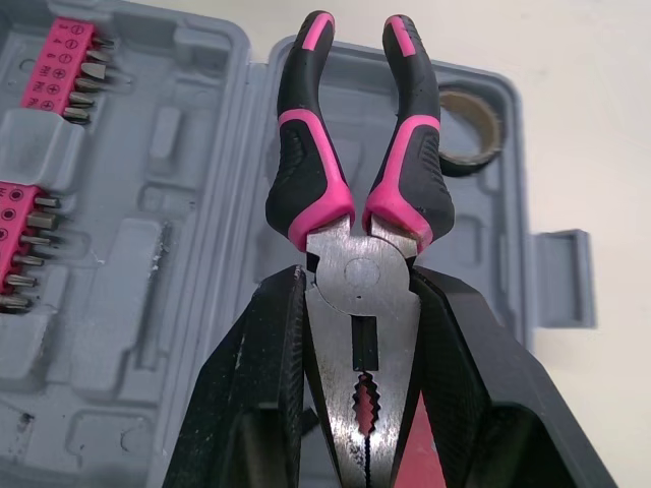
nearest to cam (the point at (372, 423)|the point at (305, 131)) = point at (372, 423)
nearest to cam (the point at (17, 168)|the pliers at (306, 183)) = pliers at (306, 183)
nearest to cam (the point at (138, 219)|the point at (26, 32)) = point at (138, 219)
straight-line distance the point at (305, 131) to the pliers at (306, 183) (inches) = 0.6
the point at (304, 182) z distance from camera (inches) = 3.7
